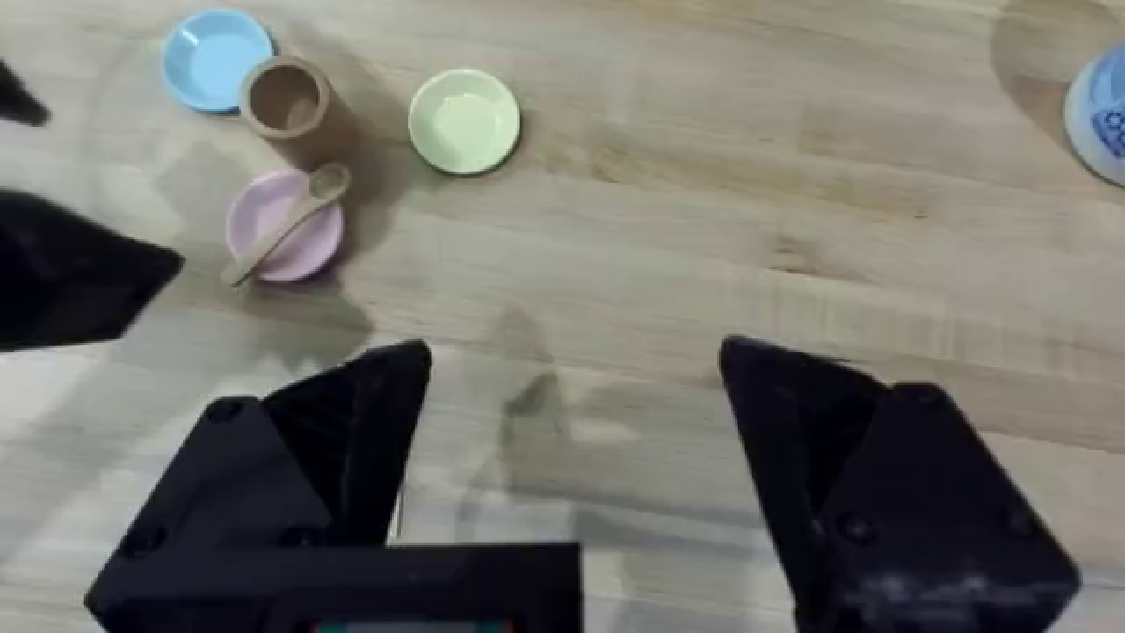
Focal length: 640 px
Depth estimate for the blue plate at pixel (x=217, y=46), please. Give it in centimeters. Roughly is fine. 47 centimeters
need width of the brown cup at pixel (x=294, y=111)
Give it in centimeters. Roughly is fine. 5 centimeters
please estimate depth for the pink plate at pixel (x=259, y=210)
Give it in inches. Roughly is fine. 18 inches
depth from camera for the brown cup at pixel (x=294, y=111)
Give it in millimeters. 451 millimeters
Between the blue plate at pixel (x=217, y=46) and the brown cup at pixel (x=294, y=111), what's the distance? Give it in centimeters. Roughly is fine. 9 centimeters
